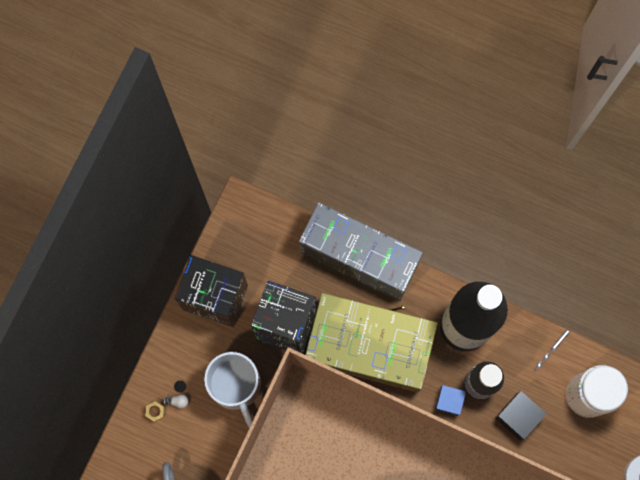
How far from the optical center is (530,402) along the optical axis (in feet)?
6.382

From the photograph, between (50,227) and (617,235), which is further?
(617,235)

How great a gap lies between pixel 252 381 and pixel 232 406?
0.082 m

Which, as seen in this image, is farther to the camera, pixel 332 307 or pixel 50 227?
pixel 332 307

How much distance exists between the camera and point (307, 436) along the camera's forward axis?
6.503 ft

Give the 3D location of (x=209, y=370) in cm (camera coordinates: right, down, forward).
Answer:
(-15.8, 18.6, 193.3)

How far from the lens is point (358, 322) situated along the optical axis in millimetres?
1952

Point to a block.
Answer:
[520, 415]

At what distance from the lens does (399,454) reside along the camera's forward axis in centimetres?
197.7

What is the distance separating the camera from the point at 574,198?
2.917m

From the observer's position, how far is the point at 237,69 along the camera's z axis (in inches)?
117.03

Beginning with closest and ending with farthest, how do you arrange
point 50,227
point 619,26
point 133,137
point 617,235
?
point 50,227, point 133,137, point 619,26, point 617,235

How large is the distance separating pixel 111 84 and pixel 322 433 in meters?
1.253

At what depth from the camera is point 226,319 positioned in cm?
193.7

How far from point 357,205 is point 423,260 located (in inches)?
7.27

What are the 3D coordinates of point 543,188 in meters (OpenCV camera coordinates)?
(0.482, -0.111, 2.921)

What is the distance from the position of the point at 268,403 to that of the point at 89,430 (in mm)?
560

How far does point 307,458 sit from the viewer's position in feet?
6.483
